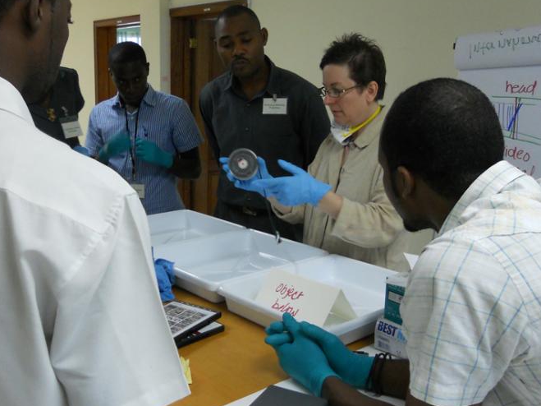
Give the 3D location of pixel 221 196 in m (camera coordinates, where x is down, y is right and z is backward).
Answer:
(-0.03, -0.24, -2.69)

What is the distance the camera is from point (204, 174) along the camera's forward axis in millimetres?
4786

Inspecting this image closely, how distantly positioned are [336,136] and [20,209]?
149 centimetres

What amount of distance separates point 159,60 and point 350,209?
344cm

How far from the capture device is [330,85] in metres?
1.91

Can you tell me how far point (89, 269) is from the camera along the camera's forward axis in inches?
22.0

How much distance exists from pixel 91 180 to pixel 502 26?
2.75m

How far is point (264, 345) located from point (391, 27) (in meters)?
2.46

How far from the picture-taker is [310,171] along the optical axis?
6.76 feet

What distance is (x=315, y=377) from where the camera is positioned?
1095mm

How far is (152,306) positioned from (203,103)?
2354 mm

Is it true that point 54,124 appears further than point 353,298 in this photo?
Yes

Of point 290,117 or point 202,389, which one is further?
point 290,117

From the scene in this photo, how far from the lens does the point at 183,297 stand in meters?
1.59

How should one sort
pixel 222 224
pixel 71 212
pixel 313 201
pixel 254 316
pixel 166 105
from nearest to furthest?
1. pixel 71 212
2. pixel 254 316
3. pixel 313 201
4. pixel 222 224
5. pixel 166 105

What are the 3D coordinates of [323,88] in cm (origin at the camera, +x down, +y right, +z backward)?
(-40, 18, -196)

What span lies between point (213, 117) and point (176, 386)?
2.31 m

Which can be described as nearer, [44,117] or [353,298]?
[353,298]

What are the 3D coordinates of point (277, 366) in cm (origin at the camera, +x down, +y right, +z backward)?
(36, 1, -124)

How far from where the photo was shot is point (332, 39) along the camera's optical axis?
11.7 ft

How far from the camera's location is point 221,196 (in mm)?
2688

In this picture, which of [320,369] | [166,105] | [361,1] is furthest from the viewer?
[361,1]

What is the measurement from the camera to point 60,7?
696 mm
